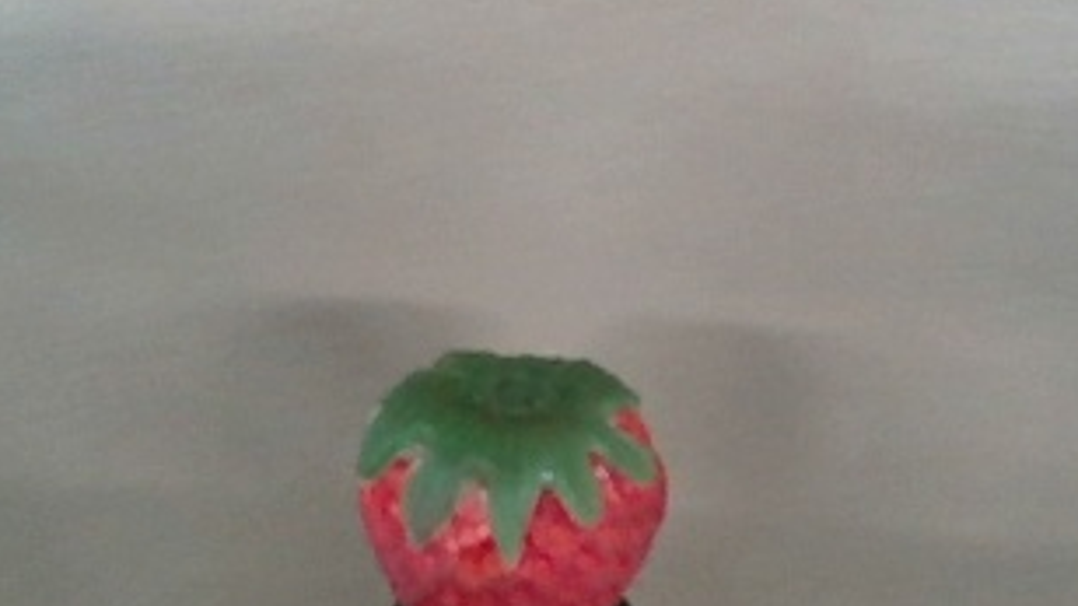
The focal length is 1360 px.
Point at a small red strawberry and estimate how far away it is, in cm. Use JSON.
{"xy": [509, 499], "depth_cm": 13.4}
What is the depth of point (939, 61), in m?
0.192
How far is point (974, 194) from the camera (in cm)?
19.4
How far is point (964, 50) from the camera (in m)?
0.191
